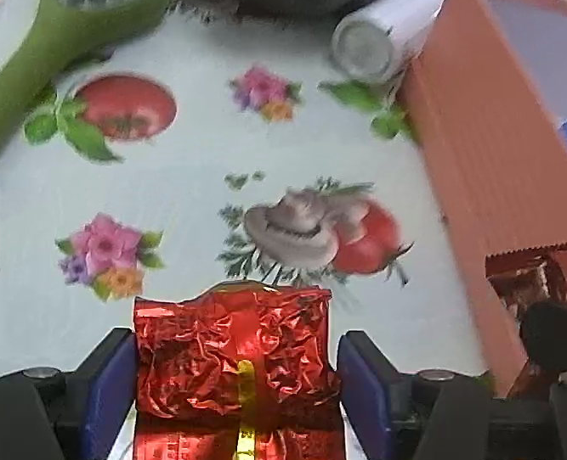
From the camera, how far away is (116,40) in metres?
0.463

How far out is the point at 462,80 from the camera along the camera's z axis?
1.397 feet

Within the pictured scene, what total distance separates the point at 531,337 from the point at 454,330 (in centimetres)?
20.5

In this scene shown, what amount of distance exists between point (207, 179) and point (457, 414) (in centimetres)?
32.3

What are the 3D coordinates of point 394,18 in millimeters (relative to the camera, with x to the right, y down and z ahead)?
(90, -168, 484)

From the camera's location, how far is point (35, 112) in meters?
0.396

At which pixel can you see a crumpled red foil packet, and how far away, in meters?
(233, 369), 0.140 meters

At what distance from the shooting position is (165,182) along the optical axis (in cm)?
39.0

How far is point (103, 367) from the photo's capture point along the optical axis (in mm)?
117

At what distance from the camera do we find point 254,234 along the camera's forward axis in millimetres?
383

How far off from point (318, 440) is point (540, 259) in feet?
0.329

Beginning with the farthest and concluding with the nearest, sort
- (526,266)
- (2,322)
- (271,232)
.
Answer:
(271,232) > (2,322) > (526,266)

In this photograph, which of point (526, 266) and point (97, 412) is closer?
point (97, 412)

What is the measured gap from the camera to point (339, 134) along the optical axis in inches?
18.26

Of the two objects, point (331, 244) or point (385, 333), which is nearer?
point (385, 333)

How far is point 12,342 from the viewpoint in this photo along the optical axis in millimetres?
294

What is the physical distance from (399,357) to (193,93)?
23.3cm

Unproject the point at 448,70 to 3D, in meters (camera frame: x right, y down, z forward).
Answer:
(0.122, -0.116, 0.447)
